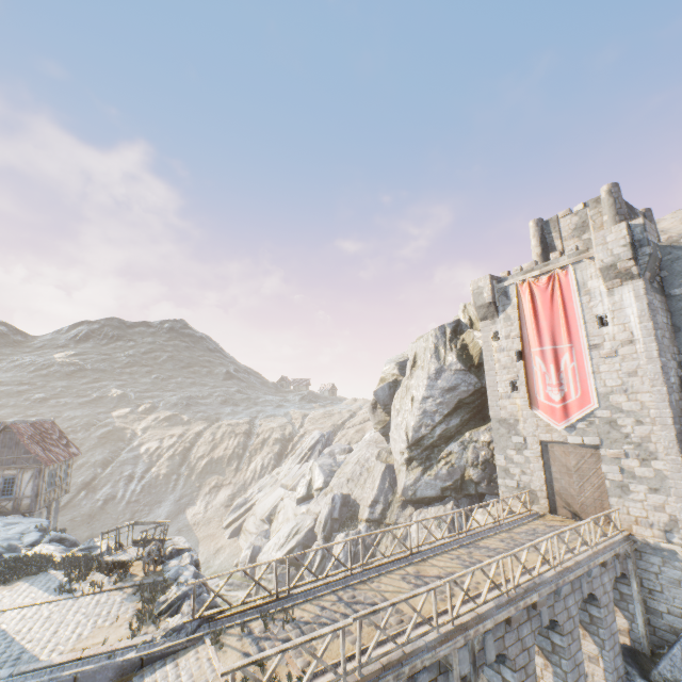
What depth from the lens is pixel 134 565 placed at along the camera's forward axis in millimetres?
14414

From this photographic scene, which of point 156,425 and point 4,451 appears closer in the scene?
point 4,451

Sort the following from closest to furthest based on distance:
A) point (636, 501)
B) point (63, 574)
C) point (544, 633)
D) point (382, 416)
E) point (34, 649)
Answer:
1. point (34, 649)
2. point (544, 633)
3. point (63, 574)
4. point (636, 501)
5. point (382, 416)

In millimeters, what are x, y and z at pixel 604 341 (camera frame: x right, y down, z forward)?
(13487, 27, 17438)

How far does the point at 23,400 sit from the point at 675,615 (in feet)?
312

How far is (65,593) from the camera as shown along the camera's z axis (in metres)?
12.3

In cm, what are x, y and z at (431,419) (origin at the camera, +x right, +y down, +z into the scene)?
(702, 610, 2658)

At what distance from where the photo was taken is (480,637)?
391 inches

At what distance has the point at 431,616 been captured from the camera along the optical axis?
32.8 ft

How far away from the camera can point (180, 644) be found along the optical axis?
928cm

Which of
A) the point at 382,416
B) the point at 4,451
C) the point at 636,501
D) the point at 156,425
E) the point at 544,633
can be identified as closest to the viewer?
the point at 544,633

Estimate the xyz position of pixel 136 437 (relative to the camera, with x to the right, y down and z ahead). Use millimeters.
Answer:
(-37328, 17640, 62375)

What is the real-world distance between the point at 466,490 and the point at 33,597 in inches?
938

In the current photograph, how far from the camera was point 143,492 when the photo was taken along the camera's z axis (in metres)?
47.2

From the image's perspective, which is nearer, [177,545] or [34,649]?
[34,649]

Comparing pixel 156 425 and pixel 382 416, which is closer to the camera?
pixel 382 416

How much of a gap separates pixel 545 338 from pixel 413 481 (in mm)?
14493

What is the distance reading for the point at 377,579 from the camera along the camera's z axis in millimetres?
12414

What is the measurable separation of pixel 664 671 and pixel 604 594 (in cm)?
325

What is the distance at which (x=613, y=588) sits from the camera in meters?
15.9

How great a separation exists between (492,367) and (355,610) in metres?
16.8

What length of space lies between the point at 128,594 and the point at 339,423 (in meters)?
56.2

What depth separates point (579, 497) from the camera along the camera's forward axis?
18016 mm
